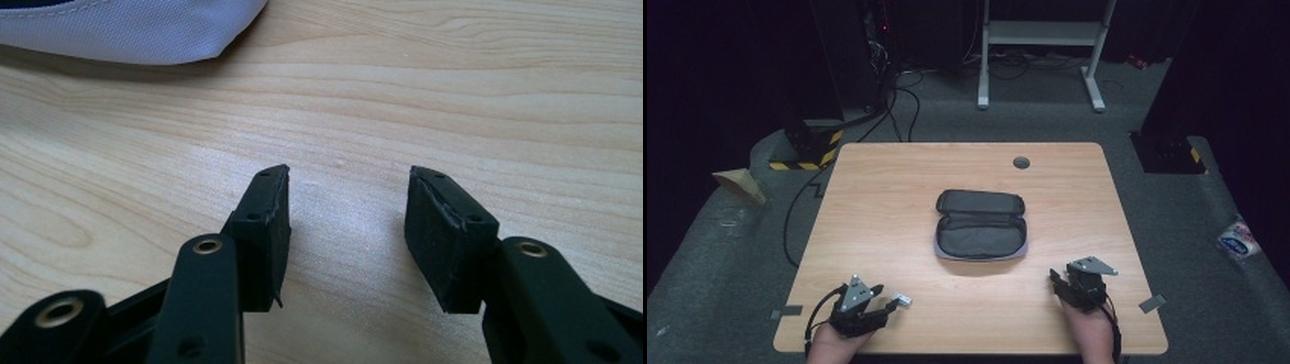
- Determine whether the spot at pixel (103, 73) is positioned farther from the camera than the pencil case at (137, 29).
- yes
- How far into the scene is the spot at pixel (384, 210), counting from the camera? (in m)
- It's roughly 0.114 metres from the lens.
- Tell me how far into the scene the spot at pixel (38, 49) sits, measured from the camera. (in m)
- Roughly 0.130 metres.
- Find the real distance, not the image one, between the spot at pixel (581, 183) and the pencil case at (137, 29). (in m)
- ~0.170 metres
- Can you tell how far the spot at pixel (105, 187) is from the camera? (in m)
- Close to 0.123 metres.
- Kindly provide the distance between the spot at pixel (105, 187) and the spot at pixel (235, 32). (in m)
- I'd say 0.084 metres.
- Range to the spot at pixel (581, 183)? (in m)
- Close to 0.116 metres.
